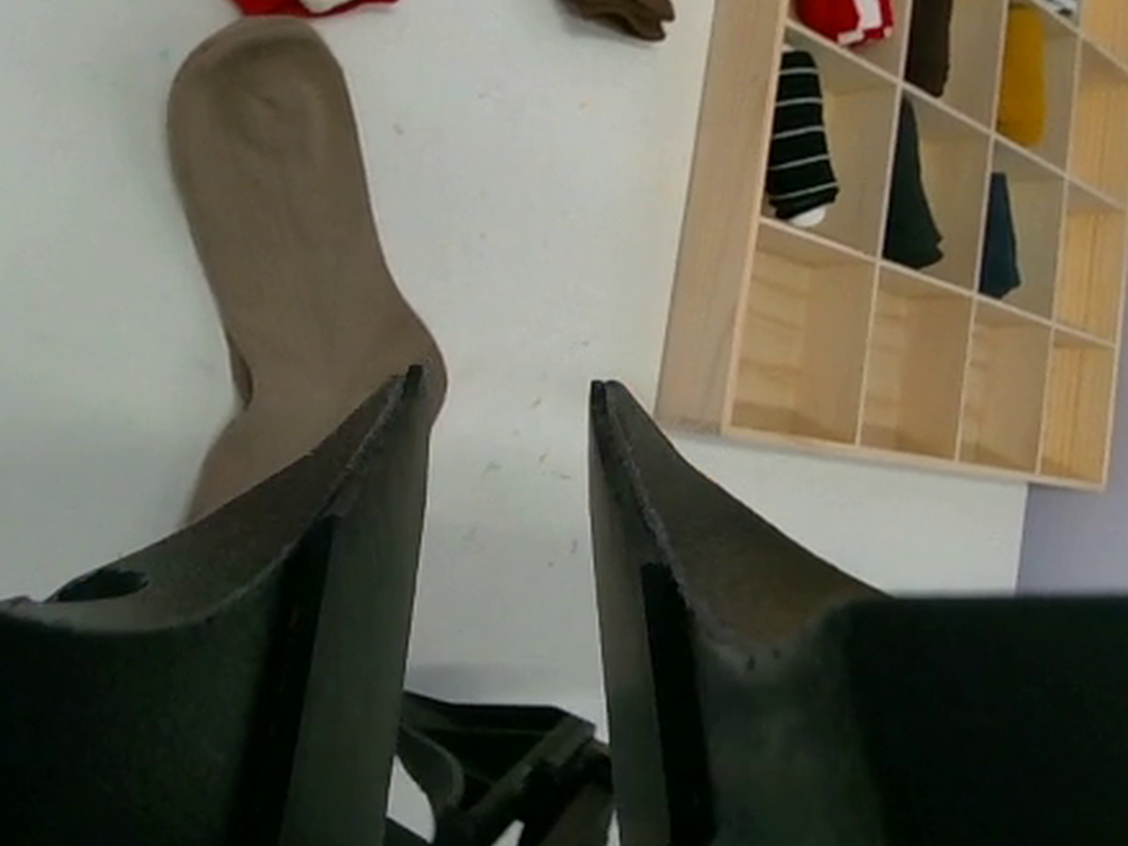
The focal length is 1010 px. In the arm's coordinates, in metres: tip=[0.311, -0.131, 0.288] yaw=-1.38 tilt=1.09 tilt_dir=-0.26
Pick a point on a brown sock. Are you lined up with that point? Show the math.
Brown sock: at (319, 320)
Where the gripper would land if lowered straight down: (49, 344)
Error right in the image ≈ 0.104 m
Error up in the image ≈ 0.010 m
Image right, in the arm's axes = (cos(yaw), sin(yaw)) = (cos(-1.38), sin(-1.38)) = (0.190, -0.982)
Image up, in the arm's axes = (-sin(yaw), cos(yaw)) = (0.982, 0.190)
Move = error right × image right + error up × image up = 0.104 × (0.190, -0.982) + 0.010 × (0.982, 0.190) = (0.030, -0.100) m
Goal = tip + move = (0.311, -0.131) + (0.030, -0.100) = (0.341, -0.231) m
Length of the move = √(0.030² + (-0.100)²) = 0.104 m
Lined up (within 0.02 m)? 0.104 ≥ 0.02, so no
